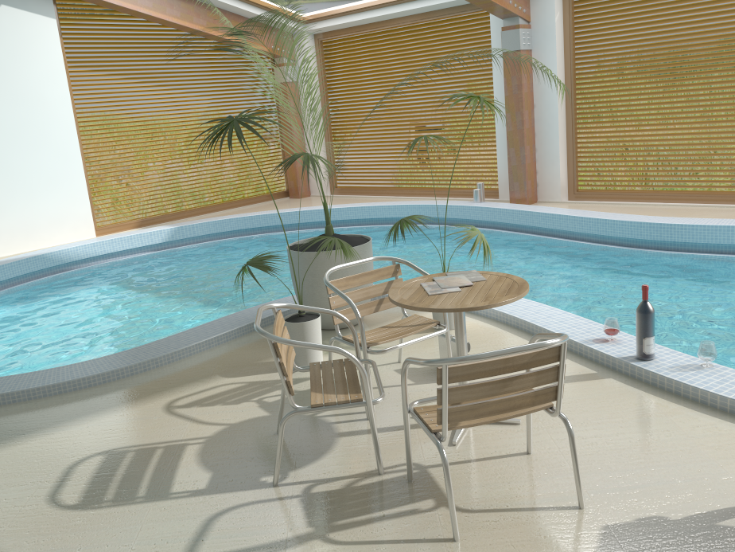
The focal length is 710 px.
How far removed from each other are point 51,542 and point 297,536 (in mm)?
1054

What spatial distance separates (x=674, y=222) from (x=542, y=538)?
5.98 meters

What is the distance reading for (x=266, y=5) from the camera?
39.6 feet

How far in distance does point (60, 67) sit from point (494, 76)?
6.42m

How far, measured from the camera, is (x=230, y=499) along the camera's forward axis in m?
3.17

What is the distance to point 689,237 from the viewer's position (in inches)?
301

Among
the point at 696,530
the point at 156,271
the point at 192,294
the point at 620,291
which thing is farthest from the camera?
the point at 156,271

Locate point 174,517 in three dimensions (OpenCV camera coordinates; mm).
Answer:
(-833, 1041, 3067)

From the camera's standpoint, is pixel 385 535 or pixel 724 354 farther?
pixel 724 354

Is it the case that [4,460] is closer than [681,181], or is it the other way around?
[4,460]

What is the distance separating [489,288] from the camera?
3.47 metres

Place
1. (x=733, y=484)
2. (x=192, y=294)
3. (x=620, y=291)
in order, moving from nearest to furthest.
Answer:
(x=733, y=484), (x=620, y=291), (x=192, y=294)

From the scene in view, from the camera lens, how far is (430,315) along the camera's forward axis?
18.2 feet

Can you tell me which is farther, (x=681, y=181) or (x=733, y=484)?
(x=681, y=181)

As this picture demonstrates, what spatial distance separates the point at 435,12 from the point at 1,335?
790 centimetres

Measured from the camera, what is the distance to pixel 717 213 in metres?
8.41

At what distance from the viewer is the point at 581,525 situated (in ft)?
8.96

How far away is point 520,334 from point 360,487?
6.99 ft

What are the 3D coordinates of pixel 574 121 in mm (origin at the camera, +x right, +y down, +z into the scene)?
(2977, -2216, 10081)

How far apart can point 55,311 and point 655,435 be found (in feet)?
21.6

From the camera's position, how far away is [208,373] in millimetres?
4759

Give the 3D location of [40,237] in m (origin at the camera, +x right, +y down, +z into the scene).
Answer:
(-4.82, -0.56, 10.45)

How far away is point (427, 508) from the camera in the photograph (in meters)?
2.94
